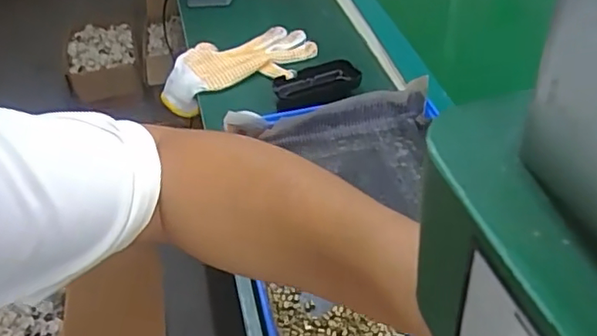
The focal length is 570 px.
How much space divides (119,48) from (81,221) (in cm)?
183.8

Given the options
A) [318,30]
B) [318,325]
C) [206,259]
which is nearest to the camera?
[206,259]

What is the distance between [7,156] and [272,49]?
554 mm

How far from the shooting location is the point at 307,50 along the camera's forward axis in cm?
78.6

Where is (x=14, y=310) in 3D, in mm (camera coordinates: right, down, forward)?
(-634, 317, 1273)

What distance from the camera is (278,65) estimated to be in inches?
30.20

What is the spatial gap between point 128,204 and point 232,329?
97.7 cm

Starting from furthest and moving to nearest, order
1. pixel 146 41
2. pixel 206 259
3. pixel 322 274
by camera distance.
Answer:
pixel 146 41, pixel 206 259, pixel 322 274

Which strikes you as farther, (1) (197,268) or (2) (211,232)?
(1) (197,268)

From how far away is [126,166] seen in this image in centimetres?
32.1

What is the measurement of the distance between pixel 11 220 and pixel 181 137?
0.370ft

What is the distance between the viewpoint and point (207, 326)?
1.24 m

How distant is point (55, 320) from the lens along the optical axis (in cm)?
128.4

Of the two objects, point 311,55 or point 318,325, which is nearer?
point 318,325

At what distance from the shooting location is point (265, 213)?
0.29m

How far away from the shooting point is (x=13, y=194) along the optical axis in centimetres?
28.0

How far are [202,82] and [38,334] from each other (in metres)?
0.84

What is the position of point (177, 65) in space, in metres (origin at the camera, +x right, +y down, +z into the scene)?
(-0.161, -0.136, 0.760)

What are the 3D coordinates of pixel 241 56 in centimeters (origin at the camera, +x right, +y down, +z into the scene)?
(-7.8, -15.2, 78.0)

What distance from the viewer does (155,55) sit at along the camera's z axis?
1.90 meters

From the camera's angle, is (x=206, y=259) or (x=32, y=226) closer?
(x=32, y=226)

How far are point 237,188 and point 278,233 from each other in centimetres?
4.2

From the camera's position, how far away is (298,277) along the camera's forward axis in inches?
11.52
